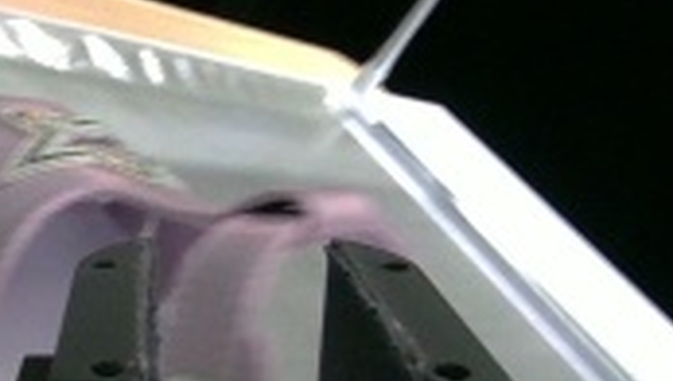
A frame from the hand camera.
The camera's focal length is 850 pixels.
[request] Less than 80 mm between the lens and the pale pink sandal at (5, 180)?
[reply] no
[request] The spot at (56, 277) is how far from the camera?
[reply] 159 mm
[request] Distance of the spot at (48, 60) from camera < 210 mm?
[reply] no
[request] Work out whether the spot at (177, 64) or the spot at (95, 141) is the more distant one.
[reply] the spot at (177, 64)
[request] How far into the scene is the spot at (472, 235), counting from the camera?
[reply] 404 mm
[request] From this vantage point, how far off is the spot at (29, 13)?
[reply] 313 mm
[request] In this picture, how far from the camera is the spot at (79, 33)?
[reply] 321 mm
